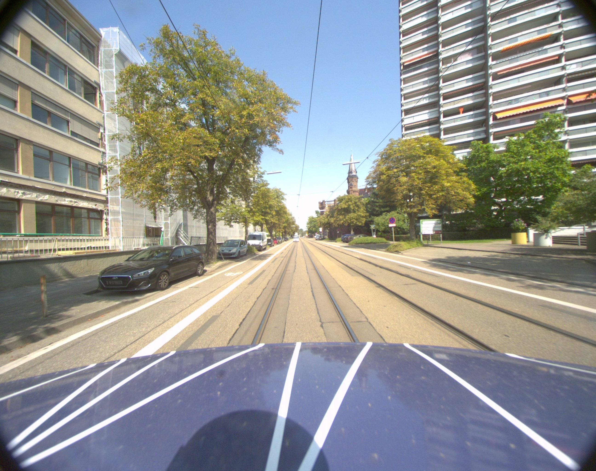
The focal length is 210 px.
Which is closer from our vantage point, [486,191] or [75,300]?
[75,300]

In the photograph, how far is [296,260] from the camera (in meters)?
14.0

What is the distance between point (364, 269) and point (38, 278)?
502 inches

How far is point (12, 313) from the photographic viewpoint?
17.0ft

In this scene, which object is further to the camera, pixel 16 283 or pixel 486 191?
pixel 486 191

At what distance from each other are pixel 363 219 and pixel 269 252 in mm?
28055

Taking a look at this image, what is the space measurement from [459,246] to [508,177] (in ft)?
31.7

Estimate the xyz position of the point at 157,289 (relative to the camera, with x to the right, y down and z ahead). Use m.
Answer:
(-4.70, 1.72, 6.96)

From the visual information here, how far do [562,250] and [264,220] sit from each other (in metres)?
28.4

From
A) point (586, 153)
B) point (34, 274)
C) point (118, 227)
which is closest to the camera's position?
point (34, 274)

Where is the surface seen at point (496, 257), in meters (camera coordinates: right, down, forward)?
(11.23, 1.12, 11.90)

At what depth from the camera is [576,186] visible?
9615mm

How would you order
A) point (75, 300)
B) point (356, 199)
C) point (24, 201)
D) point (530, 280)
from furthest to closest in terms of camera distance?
point (356, 199) > point (24, 201) > point (530, 280) > point (75, 300)

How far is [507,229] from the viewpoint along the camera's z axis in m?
24.2

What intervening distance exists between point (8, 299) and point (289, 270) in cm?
924

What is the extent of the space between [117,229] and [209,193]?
16.2 m

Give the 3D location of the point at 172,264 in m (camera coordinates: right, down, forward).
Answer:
(-4.66, 0.97, 7.69)

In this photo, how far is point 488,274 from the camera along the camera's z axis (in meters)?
8.09

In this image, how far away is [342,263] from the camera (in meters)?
12.3

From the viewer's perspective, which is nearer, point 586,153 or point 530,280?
point 530,280

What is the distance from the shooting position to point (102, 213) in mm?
20113

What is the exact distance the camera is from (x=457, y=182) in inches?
716

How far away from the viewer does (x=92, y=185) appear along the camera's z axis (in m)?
20.3
